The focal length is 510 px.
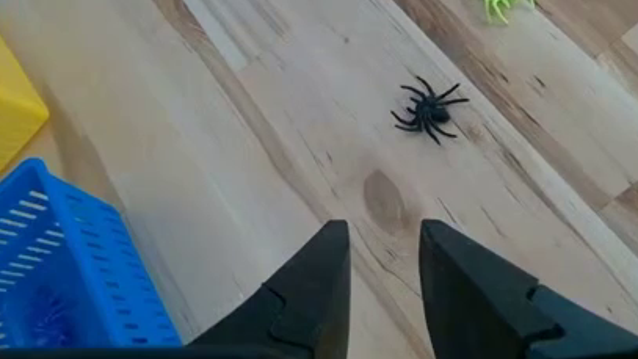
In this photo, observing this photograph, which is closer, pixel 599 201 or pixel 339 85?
pixel 599 201

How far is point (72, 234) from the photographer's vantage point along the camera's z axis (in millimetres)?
223

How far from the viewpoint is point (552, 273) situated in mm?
203

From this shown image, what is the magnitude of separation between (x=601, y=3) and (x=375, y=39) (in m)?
0.103

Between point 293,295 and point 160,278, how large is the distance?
0.216m

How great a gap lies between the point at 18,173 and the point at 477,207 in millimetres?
208

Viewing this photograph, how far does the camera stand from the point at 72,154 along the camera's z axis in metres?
0.308

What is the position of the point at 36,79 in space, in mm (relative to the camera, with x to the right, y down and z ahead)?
(-181, -65, 331)

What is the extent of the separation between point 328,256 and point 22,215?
22.7 centimetres

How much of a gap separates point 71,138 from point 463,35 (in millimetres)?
234

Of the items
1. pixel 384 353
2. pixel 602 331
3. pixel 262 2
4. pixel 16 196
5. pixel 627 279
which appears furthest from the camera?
pixel 262 2

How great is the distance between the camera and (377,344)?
8.82 inches

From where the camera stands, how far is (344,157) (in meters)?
0.245

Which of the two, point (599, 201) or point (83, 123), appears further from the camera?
point (83, 123)

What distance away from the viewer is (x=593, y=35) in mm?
213

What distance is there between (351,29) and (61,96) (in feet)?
0.622

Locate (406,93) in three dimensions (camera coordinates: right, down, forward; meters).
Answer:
(0.042, -0.041, 0.240)

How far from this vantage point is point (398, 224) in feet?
0.754

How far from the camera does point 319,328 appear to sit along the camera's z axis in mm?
64

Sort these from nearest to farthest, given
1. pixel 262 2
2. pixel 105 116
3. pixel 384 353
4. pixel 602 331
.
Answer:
pixel 602 331 → pixel 384 353 → pixel 262 2 → pixel 105 116

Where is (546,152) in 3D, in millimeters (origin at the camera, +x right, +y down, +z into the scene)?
(97, -11, 212)

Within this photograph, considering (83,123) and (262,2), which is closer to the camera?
(262,2)

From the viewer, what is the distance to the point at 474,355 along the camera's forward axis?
0.075 meters
